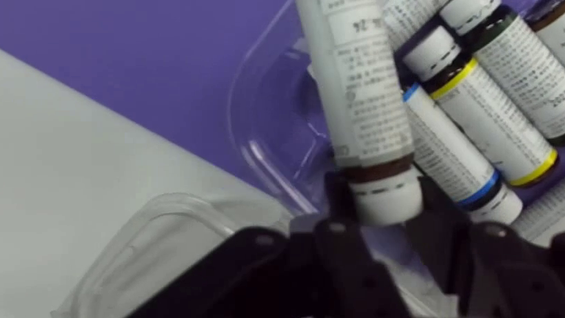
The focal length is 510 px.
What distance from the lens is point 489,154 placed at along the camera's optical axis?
21.5 centimetres

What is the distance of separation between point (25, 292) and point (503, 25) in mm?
282

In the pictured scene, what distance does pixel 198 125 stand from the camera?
25.2 cm

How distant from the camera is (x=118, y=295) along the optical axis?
282 millimetres

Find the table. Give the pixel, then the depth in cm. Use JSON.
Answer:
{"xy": [22, 143], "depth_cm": 26.8}

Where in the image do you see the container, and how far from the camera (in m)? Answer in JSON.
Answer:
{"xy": [271, 165], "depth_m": 0.252}

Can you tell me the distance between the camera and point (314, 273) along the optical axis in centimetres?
12.0

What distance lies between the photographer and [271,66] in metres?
0.240

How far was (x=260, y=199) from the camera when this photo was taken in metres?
0.258

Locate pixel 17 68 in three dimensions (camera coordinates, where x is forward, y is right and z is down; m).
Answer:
(0.258, -0.134, -0.046)

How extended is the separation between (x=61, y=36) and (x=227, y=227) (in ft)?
0.412

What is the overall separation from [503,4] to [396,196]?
108mm

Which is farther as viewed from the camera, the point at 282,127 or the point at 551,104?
the point at 282,127

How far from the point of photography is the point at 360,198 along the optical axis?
6.13 inches

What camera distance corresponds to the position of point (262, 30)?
23.7cm

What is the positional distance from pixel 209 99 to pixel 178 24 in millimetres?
38

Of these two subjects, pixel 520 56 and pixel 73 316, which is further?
pixel 73 316

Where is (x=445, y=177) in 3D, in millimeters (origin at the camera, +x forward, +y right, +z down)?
(214, 69, 8)

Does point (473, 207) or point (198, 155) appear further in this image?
point (198, 155)
